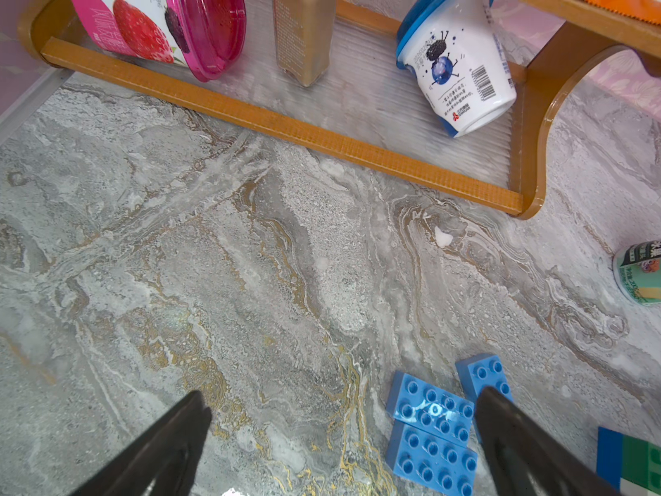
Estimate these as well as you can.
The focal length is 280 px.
What depth would a depth sensor at the camera report for the spot at [297, 325], in centimetres? A rough figure will do.
Answer: 24 centimetres
How far into the scene is the spot at [338, 213], counting from the camera, in centimetres? A rough figure will do.
Answer: 27 centimetres
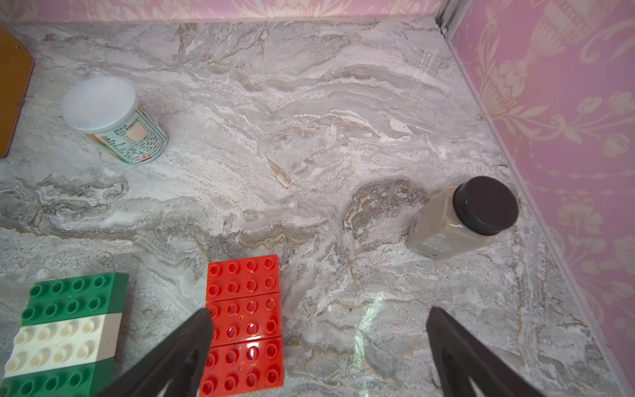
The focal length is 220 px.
What depth would a depth sensor at the camera report for the spot at [271, 88], in centimetres? A rough figure will do.
Answer: 35 centimetres
How far into the scene is the spot at [495, 329], counting from the camera, in centimetres? A rough figure will do.
Answer: 23 centimetres
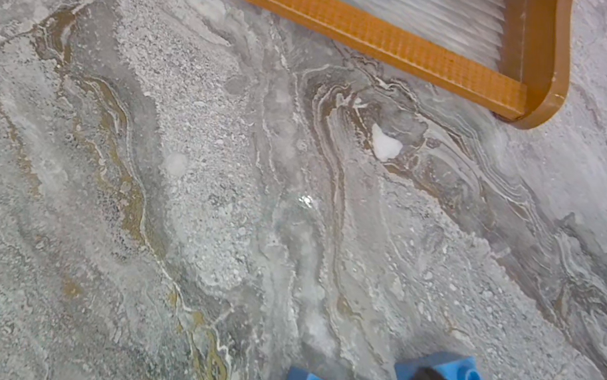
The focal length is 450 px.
What depth would a depth sensor at the camera report for the spot at [346, 252], in centimetres? A rough figure will do.
Answer: 26 centimetres
How far into the scene is the spot at [87, 18], counting from the camera, in centimetres? A rough figure will do.
Answer: 21 centimetres
